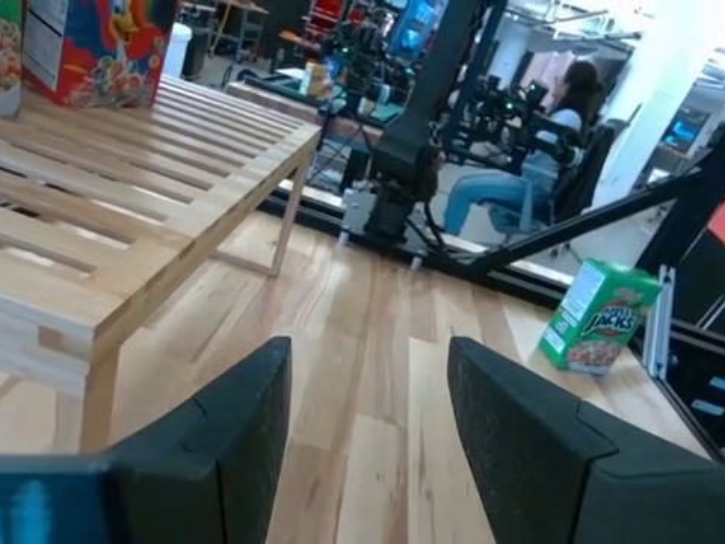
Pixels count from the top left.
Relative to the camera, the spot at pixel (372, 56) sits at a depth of 170.5cm.
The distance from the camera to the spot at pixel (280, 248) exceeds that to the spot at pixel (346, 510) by 22.4cm.
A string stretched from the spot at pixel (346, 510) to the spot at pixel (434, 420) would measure 12.8cm.
